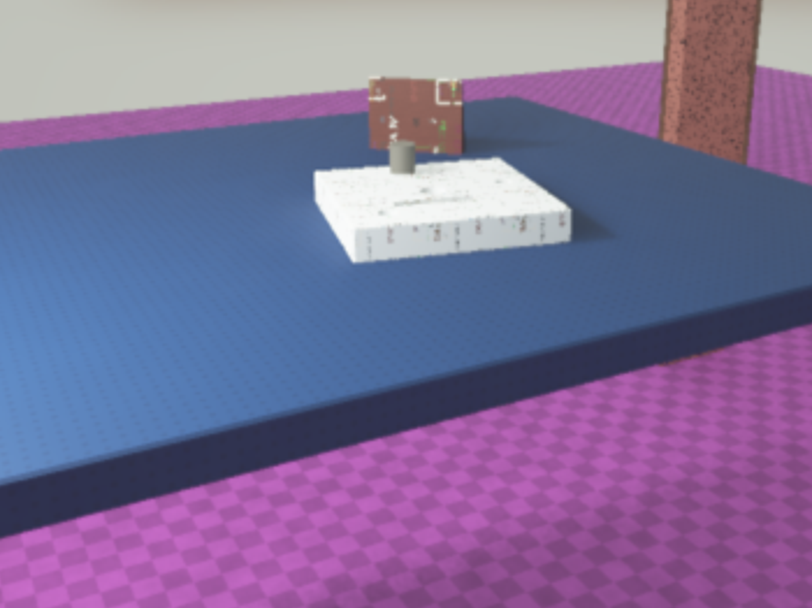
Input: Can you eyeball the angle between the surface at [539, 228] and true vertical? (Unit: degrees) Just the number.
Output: 0
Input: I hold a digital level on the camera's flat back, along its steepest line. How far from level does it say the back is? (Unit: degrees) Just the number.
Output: 68
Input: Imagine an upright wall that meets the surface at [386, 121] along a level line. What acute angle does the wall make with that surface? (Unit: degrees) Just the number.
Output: 0
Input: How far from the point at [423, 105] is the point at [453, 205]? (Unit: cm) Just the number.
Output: 28
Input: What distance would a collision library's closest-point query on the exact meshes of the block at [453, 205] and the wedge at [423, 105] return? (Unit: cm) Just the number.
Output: 12
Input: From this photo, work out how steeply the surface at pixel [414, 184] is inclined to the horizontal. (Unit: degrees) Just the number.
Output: 4
